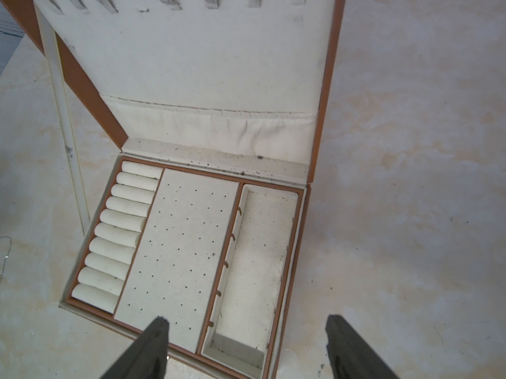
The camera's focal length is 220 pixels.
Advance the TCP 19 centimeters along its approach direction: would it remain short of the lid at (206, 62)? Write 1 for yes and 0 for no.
0
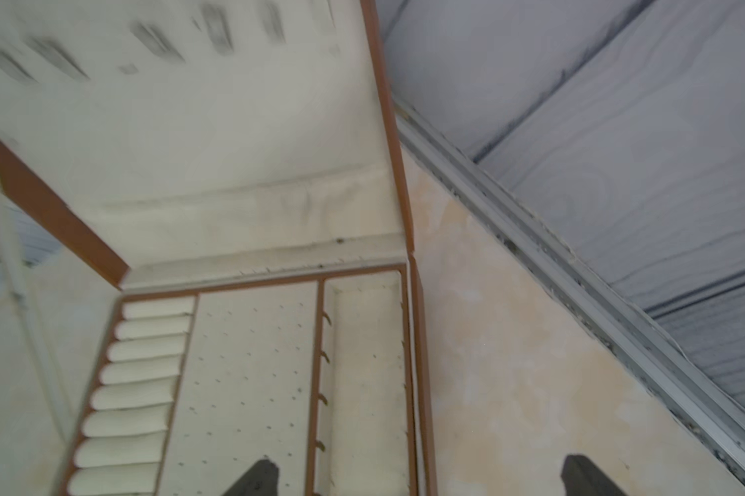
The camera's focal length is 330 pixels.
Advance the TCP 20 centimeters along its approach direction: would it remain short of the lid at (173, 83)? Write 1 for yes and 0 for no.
0
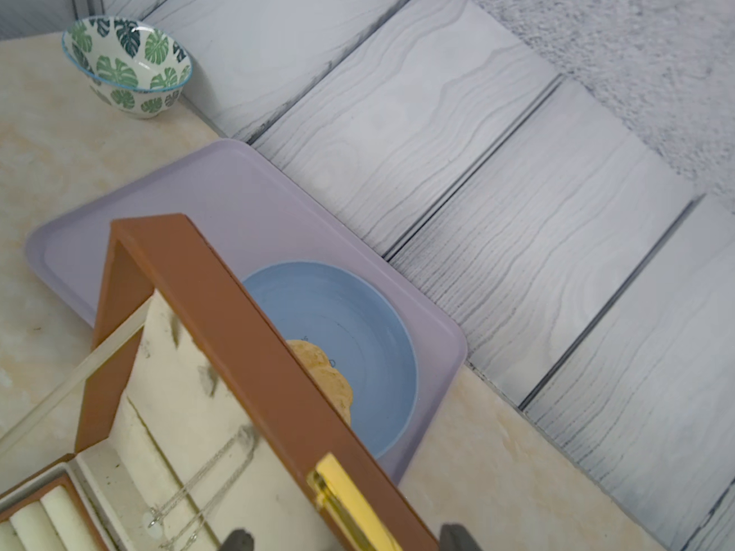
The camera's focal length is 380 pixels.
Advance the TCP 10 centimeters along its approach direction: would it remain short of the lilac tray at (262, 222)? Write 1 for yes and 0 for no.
1
